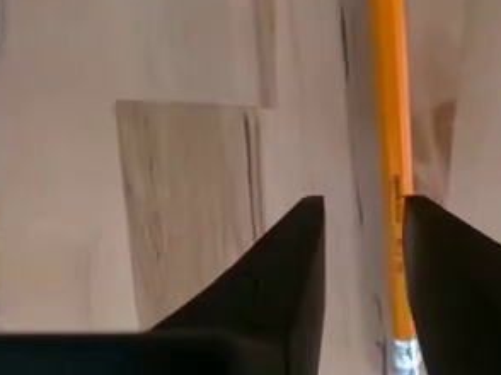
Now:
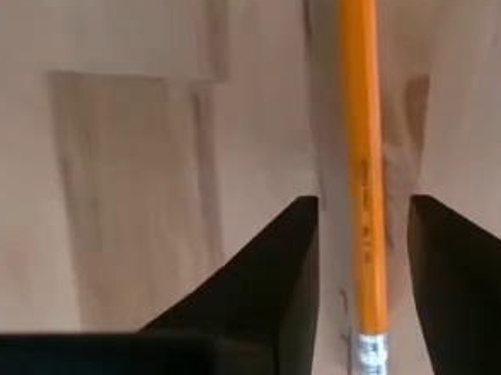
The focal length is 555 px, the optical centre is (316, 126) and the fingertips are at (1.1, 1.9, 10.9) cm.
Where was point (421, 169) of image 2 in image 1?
[449, 186]
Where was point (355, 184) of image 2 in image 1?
[388, 200]
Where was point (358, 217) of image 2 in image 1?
[391, 229]
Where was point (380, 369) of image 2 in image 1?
[413, 372]
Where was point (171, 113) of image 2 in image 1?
[225, 135]
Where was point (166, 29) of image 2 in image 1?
[220, 63]
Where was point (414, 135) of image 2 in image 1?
[443, 155]
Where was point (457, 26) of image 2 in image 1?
[480, 57]
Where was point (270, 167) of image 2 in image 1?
[311, 186]
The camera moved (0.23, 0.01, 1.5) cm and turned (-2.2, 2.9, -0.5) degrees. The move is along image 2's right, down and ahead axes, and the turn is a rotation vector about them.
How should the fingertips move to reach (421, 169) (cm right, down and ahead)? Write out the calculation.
Same point in image 1: (449, 186)
Lens distortion: small
Corrected for the turn = (449, 186) rotated by (2.2, -2.9, 0.5) degrees = (419, 165)
Parallax in y = 165 - 169 = -4 px, too small to triangulate
Depth by eye ≈ 12.8 cm
Right of the camera = (x - centre x) × depth / focal length = (421 - 316) × 12.8 / 555 = 2.4 cm
Down from the camera = (y - centre y) × depth / focal length = (169 - 126) × 12.8 / 555 = 1.0 cm
Offset = (right, down, depth) - fingertips = (2.4, 1.0, 12.8) - (1.1, 1.9, 10.9) = (1.3, -0.9, 1.9) cm
Between the fingers? no
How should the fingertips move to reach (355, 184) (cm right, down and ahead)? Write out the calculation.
Same point in image 1: (388, 200)
Lens distortion: small
Corrected for the turn = (388, 200) rotated by (2.2, -2.9, 0.5) degrees = (359, 179)
Parallax in y = 179 - 184 = -5 px, too small to triangulate
Depth by eye ≈ 12.2 cm
Right of the camera = (x - centre x) × depth / focal length = (355 - 316) × 12.2 / 555 = 0.9 cm
Down from the camera = (y - centre y) × depth / focal length = (184 - 126) × 12.2 / 555 = 1.3 cm
Offset = (right, down, depth) - fingertips = (0.9, 1.3, 12.2) - (1.1, 1.9, 10.9) = (-0.2, -0.6, 1.3) cm
Between the fingers? maybe
